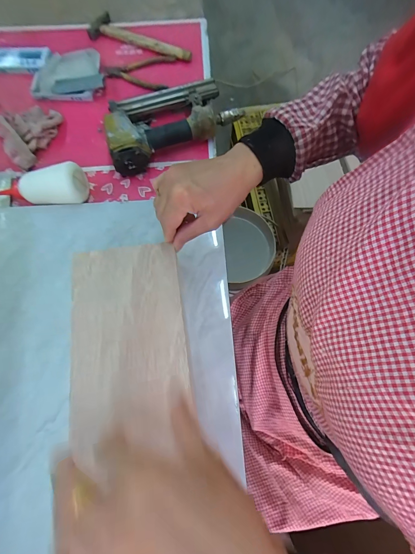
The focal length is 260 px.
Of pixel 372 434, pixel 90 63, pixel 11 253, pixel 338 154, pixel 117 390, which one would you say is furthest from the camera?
pixel 90 63

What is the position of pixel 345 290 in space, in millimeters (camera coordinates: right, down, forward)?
(95, 9, 181)

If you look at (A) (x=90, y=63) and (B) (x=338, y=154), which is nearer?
(B) (x=338, y=154)

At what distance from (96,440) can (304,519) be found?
334 mm

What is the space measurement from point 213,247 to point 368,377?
301 mm

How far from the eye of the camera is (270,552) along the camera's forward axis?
0.473 feet

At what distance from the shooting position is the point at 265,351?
38.9 cm

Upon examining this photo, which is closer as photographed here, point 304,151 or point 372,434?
point 372,434

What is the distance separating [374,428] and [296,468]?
0.289m

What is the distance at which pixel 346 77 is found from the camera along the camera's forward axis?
0.961ft

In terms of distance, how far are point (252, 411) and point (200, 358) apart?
0.131 metres

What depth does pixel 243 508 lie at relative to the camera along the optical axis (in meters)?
0.162

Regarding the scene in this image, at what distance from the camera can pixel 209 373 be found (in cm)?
36.9

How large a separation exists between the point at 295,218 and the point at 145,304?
0.512 metres

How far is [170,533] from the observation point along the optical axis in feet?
0.476

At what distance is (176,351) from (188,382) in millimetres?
35

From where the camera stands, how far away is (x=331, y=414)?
19.1 cm

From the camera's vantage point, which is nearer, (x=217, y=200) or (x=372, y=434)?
(x=372, y=434)

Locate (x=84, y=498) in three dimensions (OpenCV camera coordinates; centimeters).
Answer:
(-7.7, 13.9, 16.5)

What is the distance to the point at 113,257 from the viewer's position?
0.324m

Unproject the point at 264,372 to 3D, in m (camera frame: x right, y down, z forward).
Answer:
(0.086, 0.143, 0.392)

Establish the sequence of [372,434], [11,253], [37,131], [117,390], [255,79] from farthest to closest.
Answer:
[255,79] > [37,131] > [11,253] > [117,390] > [372,434]

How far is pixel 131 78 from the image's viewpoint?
0.566 metres
